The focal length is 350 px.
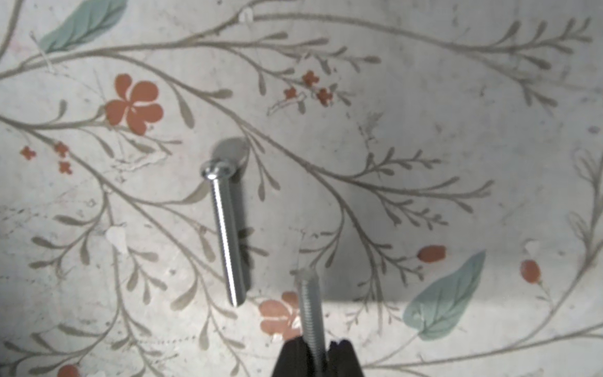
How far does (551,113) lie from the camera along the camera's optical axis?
0.091 metres

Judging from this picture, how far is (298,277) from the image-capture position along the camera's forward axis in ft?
0.355

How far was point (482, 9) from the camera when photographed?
0.084m

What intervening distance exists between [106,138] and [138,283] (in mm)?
44

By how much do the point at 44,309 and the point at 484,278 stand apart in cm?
14.2

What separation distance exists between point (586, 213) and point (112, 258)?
145mm

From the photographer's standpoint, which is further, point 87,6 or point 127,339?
point 127,339

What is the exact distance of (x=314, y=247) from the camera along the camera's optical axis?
0.108 metres

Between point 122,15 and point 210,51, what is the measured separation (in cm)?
2.4

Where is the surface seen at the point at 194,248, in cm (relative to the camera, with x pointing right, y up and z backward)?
(-3.2, -1.7, -11.1)

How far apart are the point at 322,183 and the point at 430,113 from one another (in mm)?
36

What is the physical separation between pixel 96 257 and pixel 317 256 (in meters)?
0.069

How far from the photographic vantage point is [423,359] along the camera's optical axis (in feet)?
0.390

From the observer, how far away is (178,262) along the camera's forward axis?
113 mm

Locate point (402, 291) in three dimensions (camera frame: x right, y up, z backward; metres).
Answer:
(0.033, -0.030, -0.111)

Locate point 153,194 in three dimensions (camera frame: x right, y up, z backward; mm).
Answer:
(-44, -1, -107)

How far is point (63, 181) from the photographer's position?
108 millimetres

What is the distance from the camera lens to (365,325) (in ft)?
0.381

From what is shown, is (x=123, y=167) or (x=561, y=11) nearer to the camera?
(x=561, y=11)

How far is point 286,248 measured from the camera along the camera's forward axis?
10.9 centimetres

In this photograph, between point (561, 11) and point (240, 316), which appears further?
point (240, 316)
